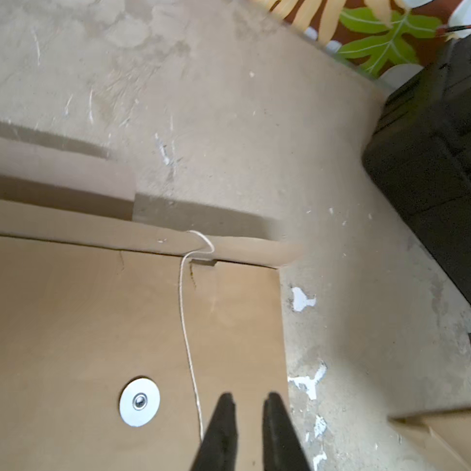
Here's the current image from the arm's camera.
<question>The white closure disc at (141, 393) width?
A: 1.1 centimetres
B: 2.3 centimetres</question>
<answer>B: 2.3 centimetres</answer>
